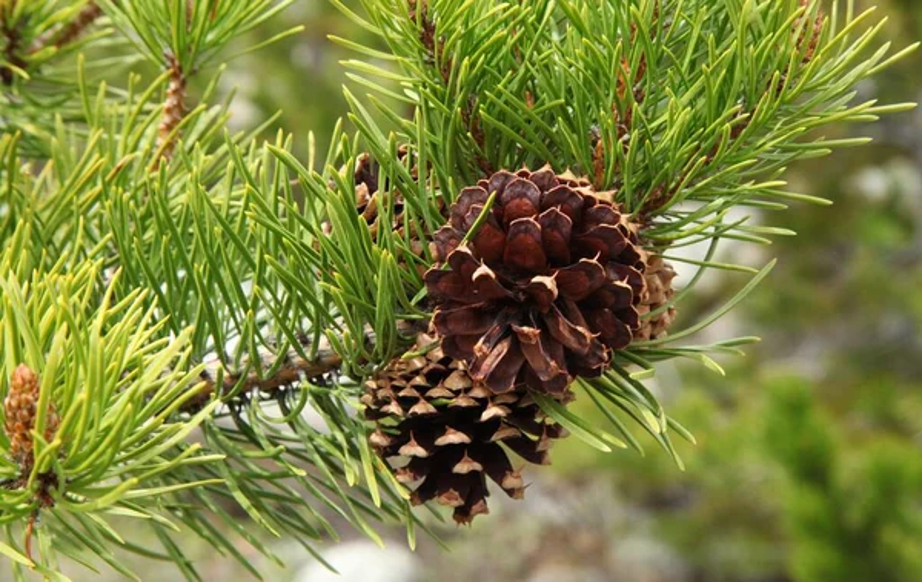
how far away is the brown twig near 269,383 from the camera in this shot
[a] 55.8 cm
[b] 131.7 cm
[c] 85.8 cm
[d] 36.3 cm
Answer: d
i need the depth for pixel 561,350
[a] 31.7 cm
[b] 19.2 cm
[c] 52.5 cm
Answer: a
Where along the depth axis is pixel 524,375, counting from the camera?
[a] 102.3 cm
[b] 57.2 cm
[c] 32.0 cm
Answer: c
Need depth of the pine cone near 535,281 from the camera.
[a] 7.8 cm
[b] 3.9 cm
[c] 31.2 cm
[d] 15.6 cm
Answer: c
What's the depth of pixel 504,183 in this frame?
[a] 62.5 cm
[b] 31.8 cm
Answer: b
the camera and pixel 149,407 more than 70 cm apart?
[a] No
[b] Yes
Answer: a
